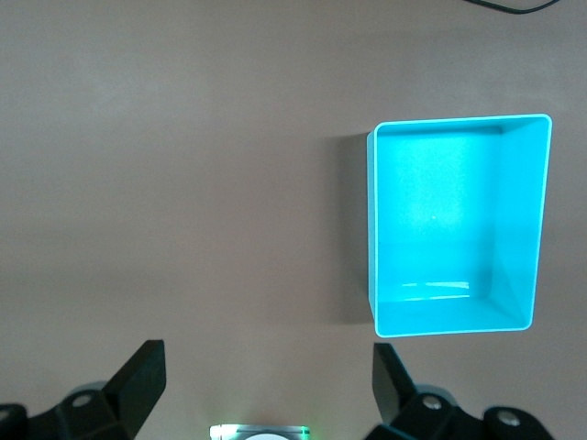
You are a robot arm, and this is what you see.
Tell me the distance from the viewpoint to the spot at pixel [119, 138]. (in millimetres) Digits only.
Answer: 577
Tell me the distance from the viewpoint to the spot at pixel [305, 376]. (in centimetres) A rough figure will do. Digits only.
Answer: 68
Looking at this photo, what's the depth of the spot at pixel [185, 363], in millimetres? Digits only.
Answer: 670
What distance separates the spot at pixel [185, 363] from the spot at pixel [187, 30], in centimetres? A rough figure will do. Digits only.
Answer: 58
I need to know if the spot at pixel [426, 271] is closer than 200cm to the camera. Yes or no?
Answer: Yes
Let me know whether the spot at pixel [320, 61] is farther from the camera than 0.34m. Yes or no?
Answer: Yes
